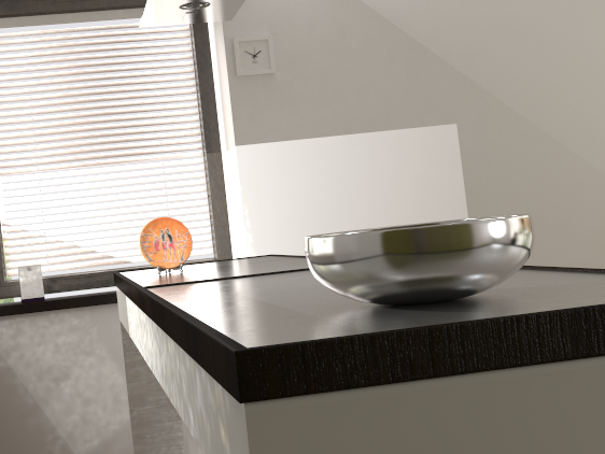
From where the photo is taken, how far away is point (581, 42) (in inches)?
193

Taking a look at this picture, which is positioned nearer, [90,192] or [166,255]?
[166,255]

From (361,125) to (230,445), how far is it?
3624 mm

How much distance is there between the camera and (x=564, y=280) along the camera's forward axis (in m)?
1.46

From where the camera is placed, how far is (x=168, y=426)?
12.6 feet

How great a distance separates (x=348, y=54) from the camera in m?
4.61

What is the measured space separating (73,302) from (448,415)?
3.54 metres

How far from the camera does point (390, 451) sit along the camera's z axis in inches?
39.4

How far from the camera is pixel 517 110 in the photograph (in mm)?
4804

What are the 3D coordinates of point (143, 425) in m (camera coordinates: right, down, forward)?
(-0.64, 0.80, 3.81)

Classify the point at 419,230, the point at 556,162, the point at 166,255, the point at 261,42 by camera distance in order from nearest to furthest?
the point at 419,230 → the point at 166,255 → the point at 261,42 → the point at 556,162

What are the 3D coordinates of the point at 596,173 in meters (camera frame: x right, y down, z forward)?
(1.45, -0.26, 4.90)

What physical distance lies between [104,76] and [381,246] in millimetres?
3669

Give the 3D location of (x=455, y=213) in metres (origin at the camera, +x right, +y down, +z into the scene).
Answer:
(0.74, -0.06, 4.72)

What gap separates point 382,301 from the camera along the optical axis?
50.6 inches

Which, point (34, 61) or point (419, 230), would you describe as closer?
point (419, 230)

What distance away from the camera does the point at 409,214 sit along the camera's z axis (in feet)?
15.3

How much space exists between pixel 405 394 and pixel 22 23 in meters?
3.98

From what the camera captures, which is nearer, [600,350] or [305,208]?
[600,350]

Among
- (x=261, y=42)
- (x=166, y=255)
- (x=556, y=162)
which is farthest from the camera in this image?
(x=556, y=162)

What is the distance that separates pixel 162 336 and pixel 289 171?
272cm

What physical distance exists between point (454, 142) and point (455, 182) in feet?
0.63

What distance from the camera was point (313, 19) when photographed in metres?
4.57
